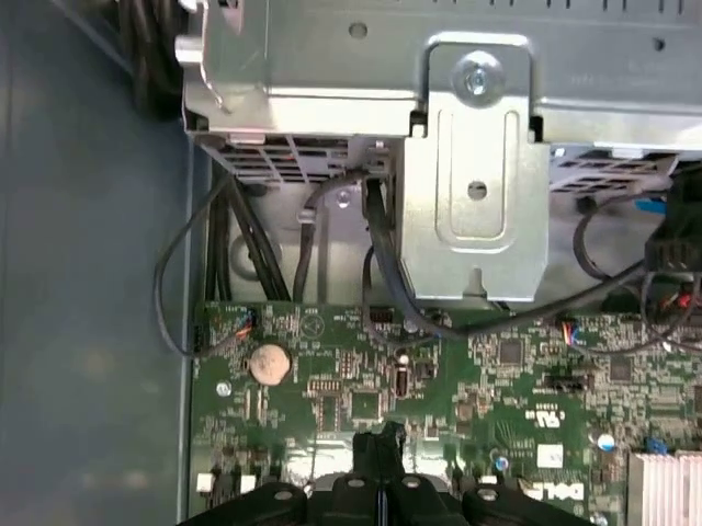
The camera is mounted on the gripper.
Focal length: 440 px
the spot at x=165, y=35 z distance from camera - 132 millimetres.
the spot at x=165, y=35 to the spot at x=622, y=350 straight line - 245 millimetres.
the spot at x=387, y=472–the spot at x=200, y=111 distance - 126 millimetres.
